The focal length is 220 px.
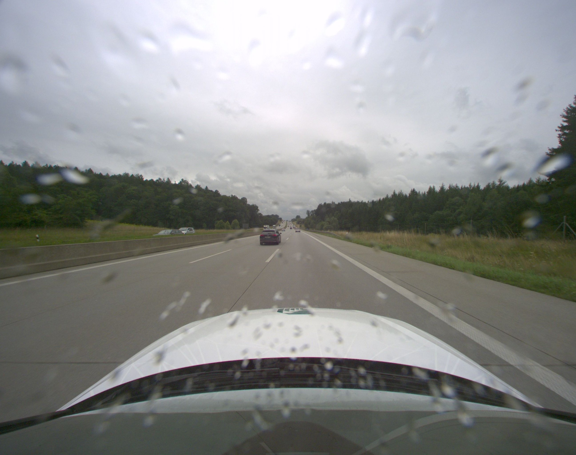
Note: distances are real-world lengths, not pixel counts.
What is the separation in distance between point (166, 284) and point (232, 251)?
8.31 m

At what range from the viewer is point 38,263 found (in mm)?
8191

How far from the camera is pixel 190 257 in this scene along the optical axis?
11570mm

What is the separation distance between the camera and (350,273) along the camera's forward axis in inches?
280

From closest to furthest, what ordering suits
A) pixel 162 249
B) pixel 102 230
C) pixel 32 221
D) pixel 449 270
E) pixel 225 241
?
1. pixel 449 270
2. pixel 162 249
3. pixel 225 241
4. pixel 32 221
5. pixel 102 230

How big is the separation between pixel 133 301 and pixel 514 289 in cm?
872

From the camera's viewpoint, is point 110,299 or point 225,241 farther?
point 225,241

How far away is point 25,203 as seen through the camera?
3326 cm

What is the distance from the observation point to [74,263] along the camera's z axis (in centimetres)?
948

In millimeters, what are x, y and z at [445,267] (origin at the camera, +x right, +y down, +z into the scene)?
(5669, 1487, 7945)

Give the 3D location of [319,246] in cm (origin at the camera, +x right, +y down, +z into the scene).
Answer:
(214, 160, 1697)

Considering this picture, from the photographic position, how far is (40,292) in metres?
5.36

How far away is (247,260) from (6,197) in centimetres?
4355

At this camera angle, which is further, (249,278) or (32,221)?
(32,221)

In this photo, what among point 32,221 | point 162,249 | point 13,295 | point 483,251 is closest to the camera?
point 13,295

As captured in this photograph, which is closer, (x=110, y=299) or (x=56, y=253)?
(x=110, y=299)

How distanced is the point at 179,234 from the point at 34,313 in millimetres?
19139

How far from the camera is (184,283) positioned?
611 centimetres

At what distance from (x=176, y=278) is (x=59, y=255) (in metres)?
6.33

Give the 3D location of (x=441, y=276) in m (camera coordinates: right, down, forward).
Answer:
(4.46, 1.50, 6.45)

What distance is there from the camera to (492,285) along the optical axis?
18.0 feet

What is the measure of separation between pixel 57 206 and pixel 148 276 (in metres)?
52.6

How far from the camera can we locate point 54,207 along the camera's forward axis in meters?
40.4
